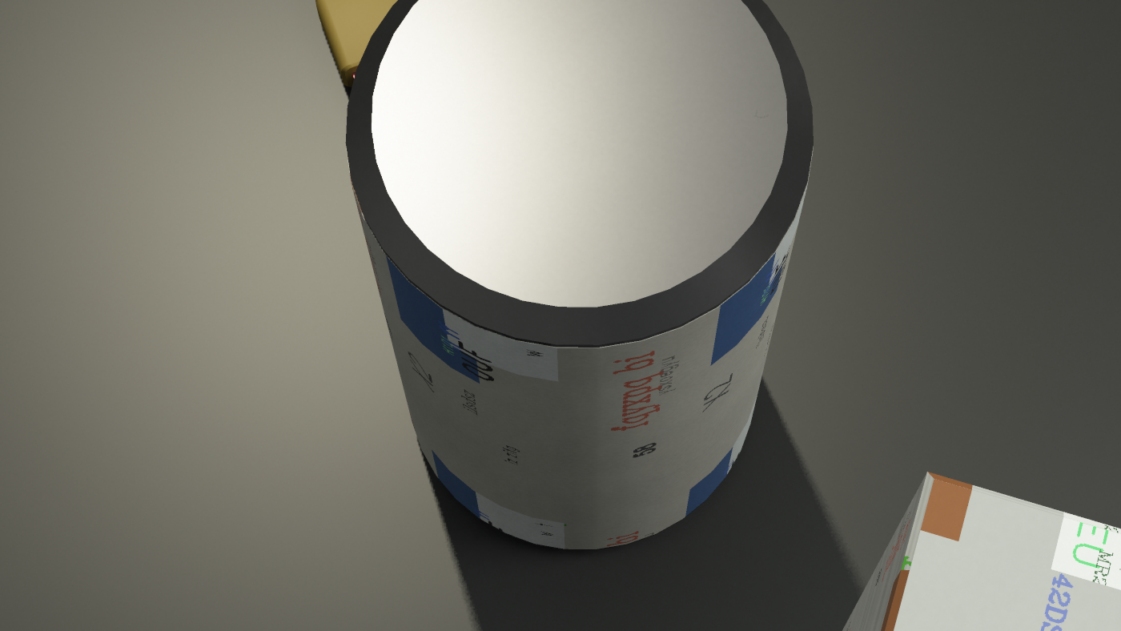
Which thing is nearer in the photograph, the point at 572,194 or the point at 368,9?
the point at 572,194

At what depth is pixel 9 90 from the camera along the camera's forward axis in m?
0.437

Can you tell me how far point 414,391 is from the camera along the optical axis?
1.173 feet

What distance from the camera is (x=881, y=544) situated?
40.2cm

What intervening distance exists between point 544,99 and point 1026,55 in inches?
6.68

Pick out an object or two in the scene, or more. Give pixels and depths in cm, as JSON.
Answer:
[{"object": "can", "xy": [580, 245], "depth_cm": 29.2}]

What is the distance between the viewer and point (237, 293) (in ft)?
1.380

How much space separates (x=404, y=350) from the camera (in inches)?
13.31

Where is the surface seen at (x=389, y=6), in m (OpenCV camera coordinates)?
(-0.034, -0.062, 0.432)

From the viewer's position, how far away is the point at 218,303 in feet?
1.378

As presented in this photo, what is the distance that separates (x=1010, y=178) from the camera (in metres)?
0.427

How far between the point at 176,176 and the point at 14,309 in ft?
0.135

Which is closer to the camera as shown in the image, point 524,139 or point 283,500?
point 524,139

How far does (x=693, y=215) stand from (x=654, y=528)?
0.113 m

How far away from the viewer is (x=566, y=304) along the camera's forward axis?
0.289 metres

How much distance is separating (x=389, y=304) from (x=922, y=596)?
0.418ft

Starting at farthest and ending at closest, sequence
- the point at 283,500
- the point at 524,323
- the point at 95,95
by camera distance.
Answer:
the point at 95,95
the point at 283,500
the point at 524,323

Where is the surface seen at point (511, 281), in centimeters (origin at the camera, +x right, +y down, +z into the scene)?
(-0.7, -0.5, 29.0)
